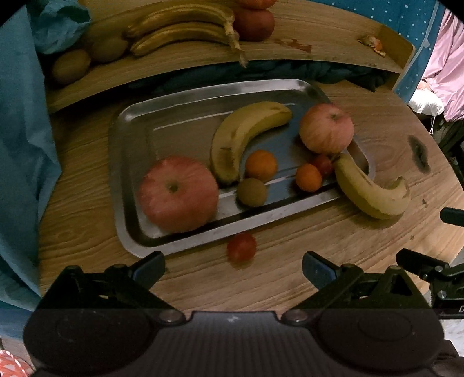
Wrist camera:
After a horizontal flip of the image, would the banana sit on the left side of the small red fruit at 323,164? No
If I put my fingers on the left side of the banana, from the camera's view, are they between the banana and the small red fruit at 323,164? No
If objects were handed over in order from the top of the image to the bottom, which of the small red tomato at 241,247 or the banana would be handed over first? The banana
